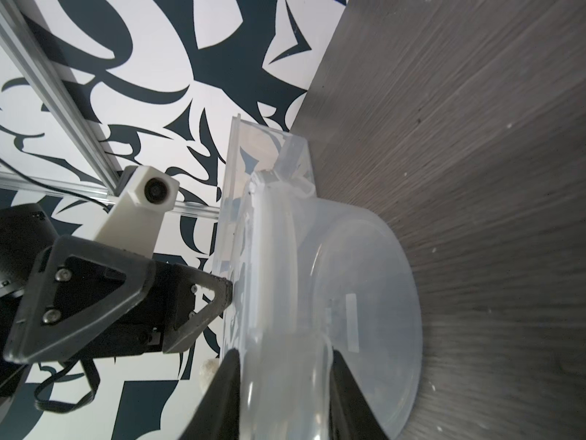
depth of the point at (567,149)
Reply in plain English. It's roughly 77 millimetres from the lens.
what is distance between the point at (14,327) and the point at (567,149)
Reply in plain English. Just about 263 millimetres.
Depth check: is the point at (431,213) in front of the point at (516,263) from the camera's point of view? No
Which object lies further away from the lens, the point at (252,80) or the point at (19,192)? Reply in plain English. The point at (19,192) is farther.
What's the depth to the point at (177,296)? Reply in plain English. Somewhere near 194 millimetres.
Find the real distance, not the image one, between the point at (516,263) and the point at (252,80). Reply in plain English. My estimate is 425 millimetres.
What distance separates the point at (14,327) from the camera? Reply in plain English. Its depth is about 139 millimetres.
